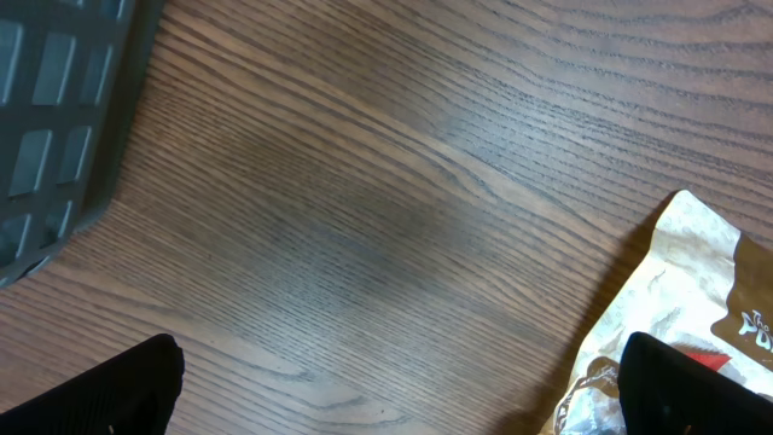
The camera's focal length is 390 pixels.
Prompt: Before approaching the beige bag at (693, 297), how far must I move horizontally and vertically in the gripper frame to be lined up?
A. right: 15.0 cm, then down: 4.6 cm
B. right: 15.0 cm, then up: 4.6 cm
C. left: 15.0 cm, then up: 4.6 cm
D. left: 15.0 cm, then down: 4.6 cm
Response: A

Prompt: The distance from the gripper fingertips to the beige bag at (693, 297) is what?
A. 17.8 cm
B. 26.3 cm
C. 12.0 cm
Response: A

